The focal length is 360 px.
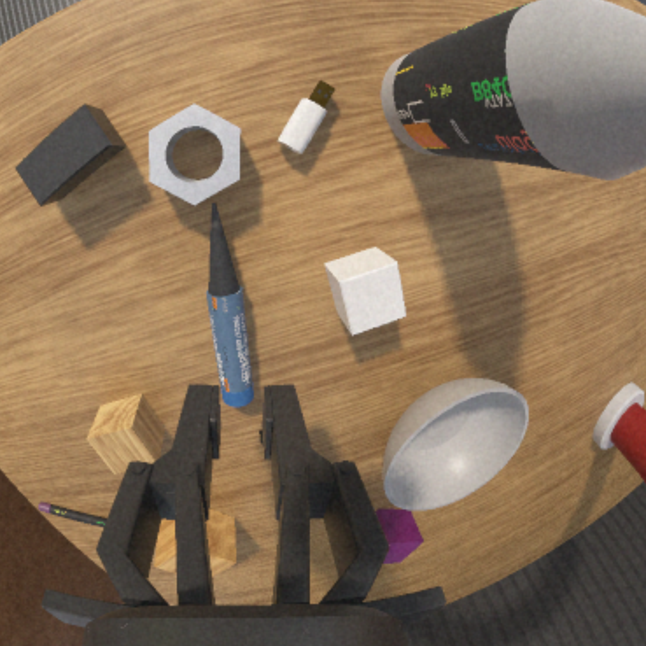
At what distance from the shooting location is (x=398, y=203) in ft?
0.60

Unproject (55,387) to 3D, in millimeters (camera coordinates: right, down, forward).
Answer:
(-166, 42, 181)

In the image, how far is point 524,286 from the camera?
23.0 cm

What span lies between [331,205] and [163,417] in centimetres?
16.2

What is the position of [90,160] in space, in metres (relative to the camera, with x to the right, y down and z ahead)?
(-0.093, -0.068, 0.117)

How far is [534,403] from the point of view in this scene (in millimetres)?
293

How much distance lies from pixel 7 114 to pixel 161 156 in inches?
3.83

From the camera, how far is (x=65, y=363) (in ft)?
0.58

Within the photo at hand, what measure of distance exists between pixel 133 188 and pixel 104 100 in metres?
0.05

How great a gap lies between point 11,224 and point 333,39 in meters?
0.19

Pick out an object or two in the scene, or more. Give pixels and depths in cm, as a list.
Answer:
- bottle [559,104]: 6.7 cm
- cube [126,433]: 17.1 cm
- bowl [452,442]: 27.2 cm
- plug [307,118]: 14.5 cm
- nut [161,146]: 12.7 cm
- marker [228,321]: 17.1 cm

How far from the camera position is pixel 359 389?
0.23 metres

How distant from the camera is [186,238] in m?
0.17

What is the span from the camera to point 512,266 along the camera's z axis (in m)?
0.22

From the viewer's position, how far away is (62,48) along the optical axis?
0.11 metres
